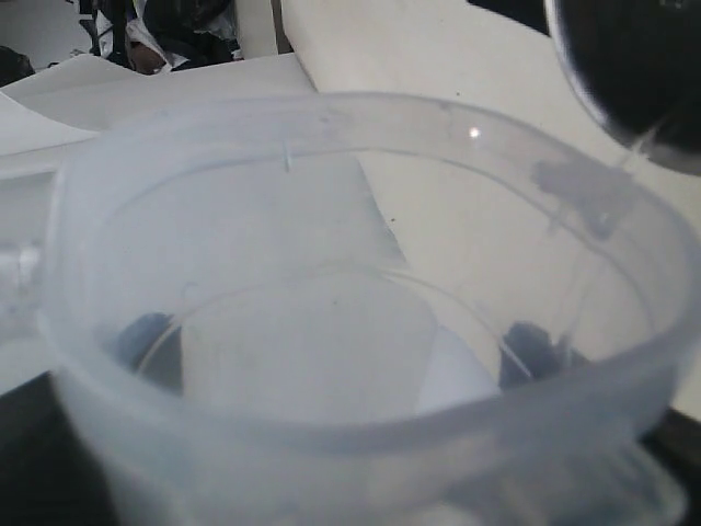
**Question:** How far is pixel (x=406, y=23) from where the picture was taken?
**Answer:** About 389 millimeters.

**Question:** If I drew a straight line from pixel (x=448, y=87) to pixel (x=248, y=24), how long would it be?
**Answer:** About 972 millimeters.

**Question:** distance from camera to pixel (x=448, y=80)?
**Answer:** About 349 millimeters.

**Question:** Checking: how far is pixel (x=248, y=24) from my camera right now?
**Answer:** About 1201 millimeters.

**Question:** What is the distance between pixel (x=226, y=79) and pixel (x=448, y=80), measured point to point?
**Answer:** About 474 millimeters.

